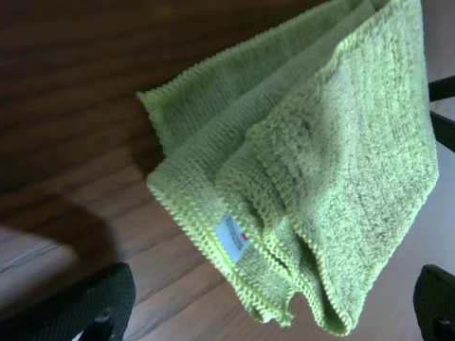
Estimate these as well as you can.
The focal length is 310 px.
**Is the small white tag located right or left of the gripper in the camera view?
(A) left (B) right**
A

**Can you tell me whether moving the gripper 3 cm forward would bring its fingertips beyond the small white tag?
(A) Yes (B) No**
A

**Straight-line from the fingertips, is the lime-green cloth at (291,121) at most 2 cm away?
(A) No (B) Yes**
A

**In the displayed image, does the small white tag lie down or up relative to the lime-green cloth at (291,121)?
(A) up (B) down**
B

